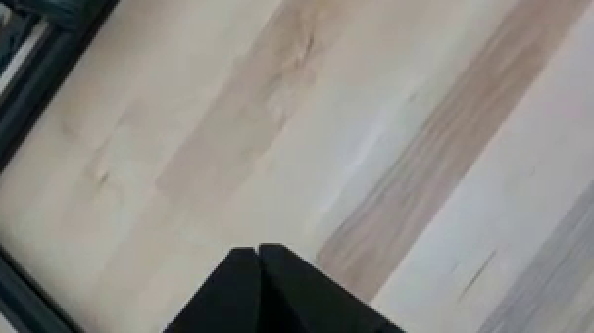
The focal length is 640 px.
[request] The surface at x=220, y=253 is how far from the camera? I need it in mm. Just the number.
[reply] 335
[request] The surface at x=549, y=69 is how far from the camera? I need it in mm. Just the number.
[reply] 314
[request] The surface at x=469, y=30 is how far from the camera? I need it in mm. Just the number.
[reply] 328
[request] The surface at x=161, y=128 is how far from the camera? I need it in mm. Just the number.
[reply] 359
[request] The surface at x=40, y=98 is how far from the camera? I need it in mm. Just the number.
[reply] 377
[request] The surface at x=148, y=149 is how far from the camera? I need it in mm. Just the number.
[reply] 358
